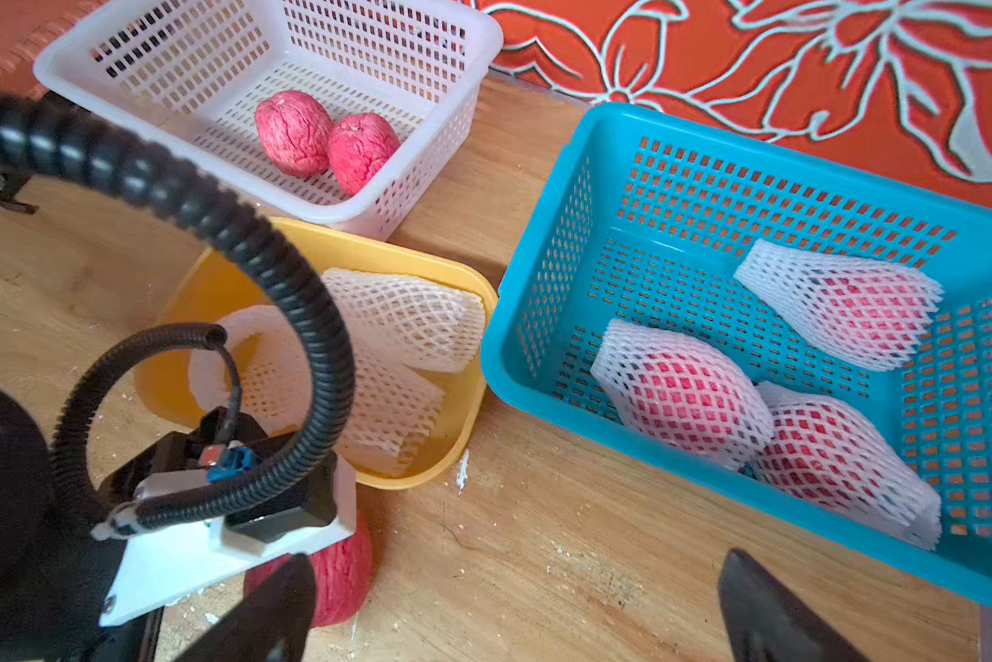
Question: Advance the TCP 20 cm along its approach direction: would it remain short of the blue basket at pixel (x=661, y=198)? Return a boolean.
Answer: True

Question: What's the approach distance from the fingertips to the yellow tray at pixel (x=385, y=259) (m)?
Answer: 0.258 m.

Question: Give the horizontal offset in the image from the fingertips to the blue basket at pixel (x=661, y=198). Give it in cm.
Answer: Right: 12.9 cm.

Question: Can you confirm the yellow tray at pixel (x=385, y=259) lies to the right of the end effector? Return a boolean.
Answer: False

